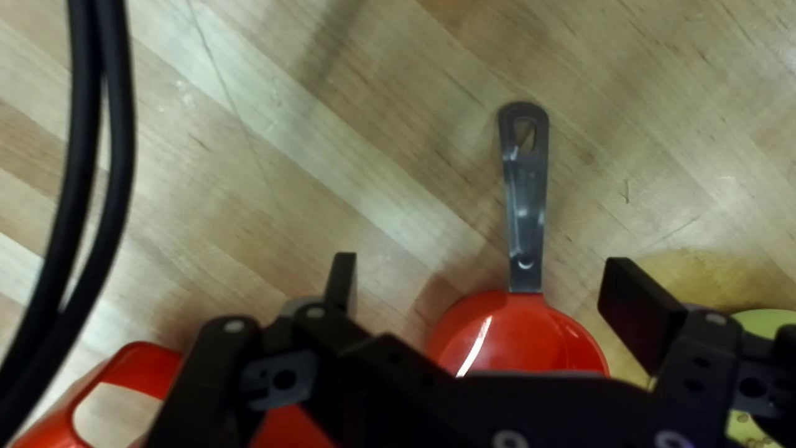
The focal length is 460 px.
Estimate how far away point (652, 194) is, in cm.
20.2
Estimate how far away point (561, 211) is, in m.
0.202
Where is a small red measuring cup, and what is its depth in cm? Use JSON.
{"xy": [499, 331], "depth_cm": 21.0}
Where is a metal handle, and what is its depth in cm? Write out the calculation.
Location: (523, 163)
Edge pixels: (523, 102), (523, 292)
Apparent size = 292 - 102 = 190 px
Physical size ≈ 7.7 cm
Depth = focal length × physical size / apparent size = 460 × 7.7 / 190 = 18.6 cm
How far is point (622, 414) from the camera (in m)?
0.085
